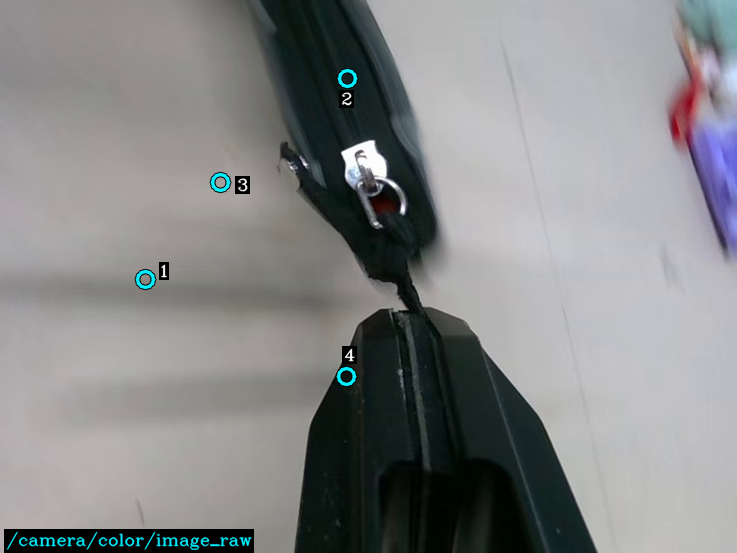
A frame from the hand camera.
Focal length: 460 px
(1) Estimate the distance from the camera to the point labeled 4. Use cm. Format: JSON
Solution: {"value_cm": 7.3}
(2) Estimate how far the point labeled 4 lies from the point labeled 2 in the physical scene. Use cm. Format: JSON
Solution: {"value_cm": 8.3}
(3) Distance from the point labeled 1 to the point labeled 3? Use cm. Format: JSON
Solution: {"value_cm": 4.7}
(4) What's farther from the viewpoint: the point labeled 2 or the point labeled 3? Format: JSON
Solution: {"value": "point labeled 3"}
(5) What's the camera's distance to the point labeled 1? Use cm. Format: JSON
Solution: {"value_cm": 15.9}
